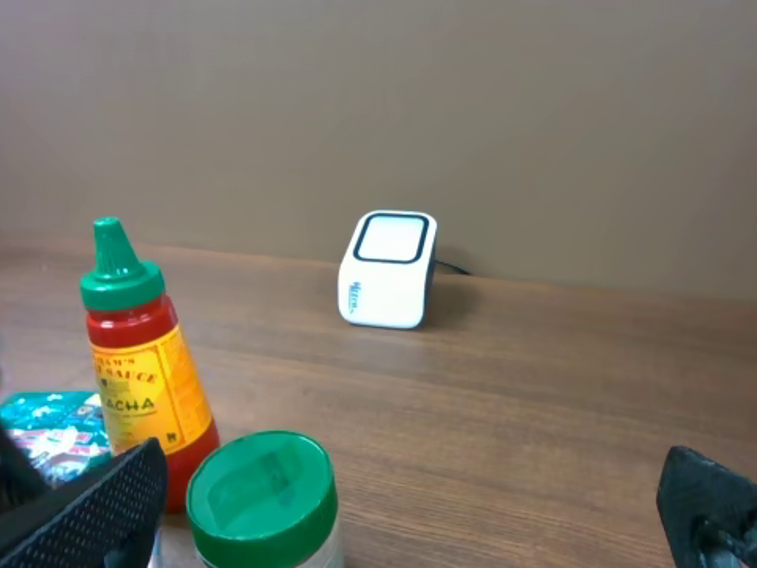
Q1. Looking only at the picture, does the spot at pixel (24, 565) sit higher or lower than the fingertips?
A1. lower

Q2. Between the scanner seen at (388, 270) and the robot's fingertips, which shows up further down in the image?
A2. the robot's fingertips

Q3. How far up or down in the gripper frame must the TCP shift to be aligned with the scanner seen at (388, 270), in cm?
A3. 13.1 cm down

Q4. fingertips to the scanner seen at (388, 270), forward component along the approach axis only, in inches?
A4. ~15.7 in

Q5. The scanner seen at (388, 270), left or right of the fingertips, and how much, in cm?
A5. 2.7 cm to the left

